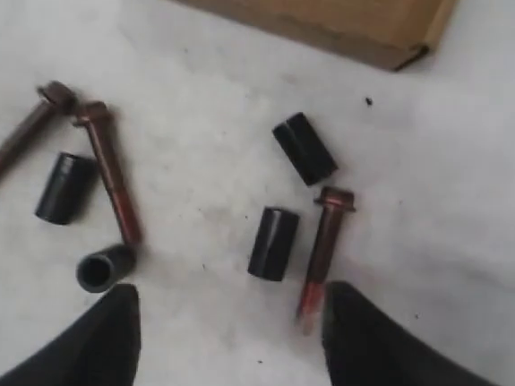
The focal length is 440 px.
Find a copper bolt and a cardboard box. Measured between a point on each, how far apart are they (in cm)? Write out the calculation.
Copper bolt: pixel (94, 117), depth ~ 22.0 cm
Cardboard box: pixel (373, 41), depth ~ 19.2 cm
Offset in the image plane ~ 13.3 cm
Depth offset = 22.0 - 19.2 = 2.8 cm
Total distance = sqrt(offset in the image plane**2 + depth offset**2) = sqrt(13.3**2 + 2.8**2) = 13.6 cm
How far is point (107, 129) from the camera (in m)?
0.228
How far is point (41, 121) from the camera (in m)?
0.223
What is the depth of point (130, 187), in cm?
22.9
